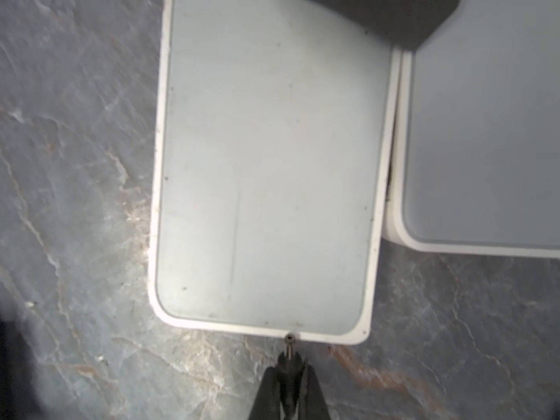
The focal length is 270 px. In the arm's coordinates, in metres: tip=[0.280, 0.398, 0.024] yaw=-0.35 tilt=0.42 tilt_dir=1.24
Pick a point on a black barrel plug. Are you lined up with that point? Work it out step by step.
Black barrel plug: pixel (289, 351)
Where the gripper would land: (282, 364)
Error right in the picture: about 0.002 m
Error up in the picture: about 0.009 m
Picture right, in the arm's axes = (cos(yaw), sin(yaw)) = (cos(-0.35), sin(-0.35)) = (0.939, -0.343)
Picture up, in the arm's axes = (-sin(yaw), cos(yaw)) = (0.343, 0.939)
Move = error right * picture right + error up * picture up = 0.002 * (0.939, -0.343) + 0.009 * (0.343, 0.939) = (0.005, 0.008) m
Goal = tip + move = (0.280, 0.398) + (0.005, 0.008) = (0.285, 0.406) m
Length of the move = sqrt(0.005^2 + 0.008^2) = 0.009 m
Lined up (within 0.02 m)? 0.009 < 0.02, so yes
